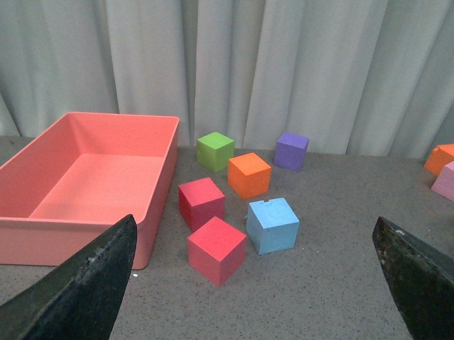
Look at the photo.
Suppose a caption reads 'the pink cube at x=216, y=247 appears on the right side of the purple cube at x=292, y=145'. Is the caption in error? yes
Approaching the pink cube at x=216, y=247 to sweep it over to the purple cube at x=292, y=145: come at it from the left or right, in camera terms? left
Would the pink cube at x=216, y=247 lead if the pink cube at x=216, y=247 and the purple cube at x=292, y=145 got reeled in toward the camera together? yes
